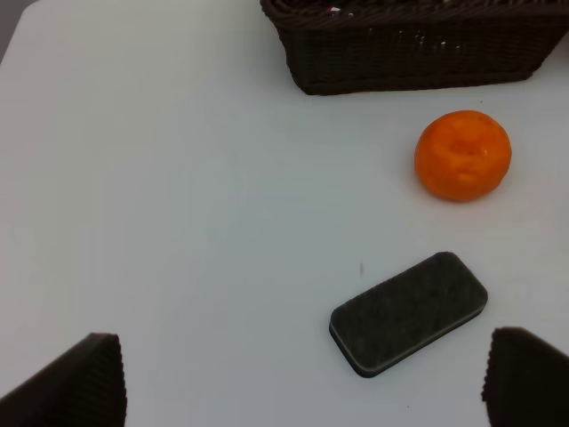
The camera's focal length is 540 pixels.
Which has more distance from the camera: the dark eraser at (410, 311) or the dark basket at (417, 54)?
dark basket
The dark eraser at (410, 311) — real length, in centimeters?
11.4
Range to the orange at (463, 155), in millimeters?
421
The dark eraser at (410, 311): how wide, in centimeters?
5.2
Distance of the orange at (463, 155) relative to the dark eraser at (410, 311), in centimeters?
13.2
